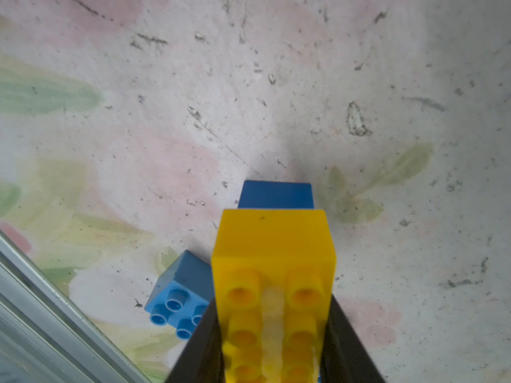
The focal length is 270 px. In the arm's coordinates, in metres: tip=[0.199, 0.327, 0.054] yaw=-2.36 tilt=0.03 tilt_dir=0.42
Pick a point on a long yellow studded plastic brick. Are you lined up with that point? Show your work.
Long yellow studded plastic brick: at (273, 242)
Spot straight below the gripper: (269, 311)
Error right in the picture ≈ 0.001 m
Error up in the picture ≈ 0.035 m
Picture right, in the arm's axes = (cos(yaw), sin(yaw)) = (cos(-2.36), sin(-2.36)) = (-0.710, -0.704)
Picture up, in the arm's axes = (-sin(yaw), cos(yaw)) = (0.704, -0.710)
Move = error right * picture right + error up * picture up = 0.001 * (-0.710, -0.704) + 0.035 * (0.704, -0.710) = (0.024, -0.026) m
Goal = tip + move = (0.199, 0.327) + (0.024, -0.026) = (0.223, 0.301) m
Length of the move = sqrt(0.024^2 + (-0.026)^2) = 0.035 m
Lined up (within 0.02 m)? 0.035 >= 0.02, so no
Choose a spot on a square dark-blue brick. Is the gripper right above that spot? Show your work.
Square dark-blue brick: at (276, 195)
Spot straight below the gripper: (269, 311)
Error right in the picture ≈ 0.002 m
Error up in the picture ≈ 0.022 m
Picture right, in the arm's axes = (cos(yaw), sin(yaw)) = (cos(-2.36), sin(-2.36)) = (-0.710, -0.704)
Picture up, in the arm's axes = (-sin(yaw), cos(yaw)) = (0.704, -0.710)
Move = error right * picture right + error up * picture up = 0.002 * (-0.710, -0.704) + 0.022 * (0.704, -0.710) = (0.014, -0.017) m
Goal = tip + move = (0.199, 0.327) + (0.014, -0.017) = (0.213, 0.310) m
Length of the move = sqrt(0.014^2 + (-0.017)^2) = 0.022 m
Lined up (within 0.02 m)? 0.022 >= 0.02, so no
